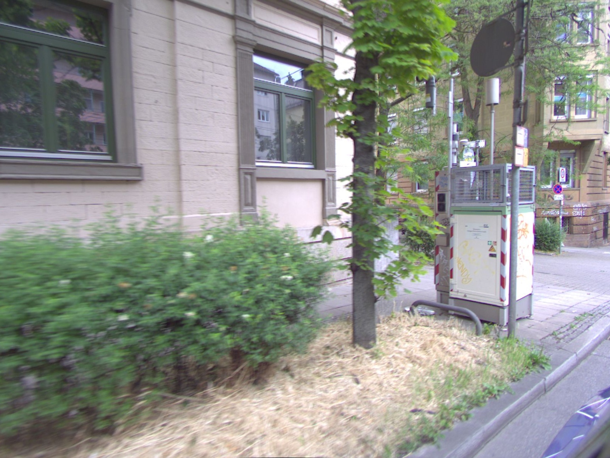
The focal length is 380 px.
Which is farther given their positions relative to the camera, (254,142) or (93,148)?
(254,142)

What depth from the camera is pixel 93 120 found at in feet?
15.9

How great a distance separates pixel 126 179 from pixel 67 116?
3.52ft

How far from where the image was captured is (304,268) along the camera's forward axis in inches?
259

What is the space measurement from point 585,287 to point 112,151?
31.7 ft

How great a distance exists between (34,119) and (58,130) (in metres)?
0.45

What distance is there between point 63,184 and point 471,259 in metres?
5.15

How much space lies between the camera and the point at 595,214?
811 inches

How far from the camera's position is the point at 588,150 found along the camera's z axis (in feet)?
65.5

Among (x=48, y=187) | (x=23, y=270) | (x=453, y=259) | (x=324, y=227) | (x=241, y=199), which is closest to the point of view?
(x=23, y=270)

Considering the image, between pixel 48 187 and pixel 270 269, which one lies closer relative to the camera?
pixel 48 187

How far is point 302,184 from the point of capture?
6675 millimetres

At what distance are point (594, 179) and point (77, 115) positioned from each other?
24540mm

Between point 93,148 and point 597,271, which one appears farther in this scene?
point 597,271

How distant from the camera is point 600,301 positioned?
683 centimetres

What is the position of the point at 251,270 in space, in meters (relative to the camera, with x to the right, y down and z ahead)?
(-0.82, 0.61, 5.80)

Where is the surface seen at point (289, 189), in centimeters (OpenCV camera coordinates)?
(-28, -64, 650)

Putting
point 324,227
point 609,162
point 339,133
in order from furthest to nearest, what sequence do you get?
1. point 609,162
2. point 339,133
3. point 324,227

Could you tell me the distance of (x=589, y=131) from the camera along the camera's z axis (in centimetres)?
1911

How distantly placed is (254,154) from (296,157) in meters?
1.59

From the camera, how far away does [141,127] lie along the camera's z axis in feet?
15.6

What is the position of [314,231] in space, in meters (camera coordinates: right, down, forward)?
(0.08, 0.02, 3.06)

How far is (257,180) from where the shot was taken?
6017 millimetres
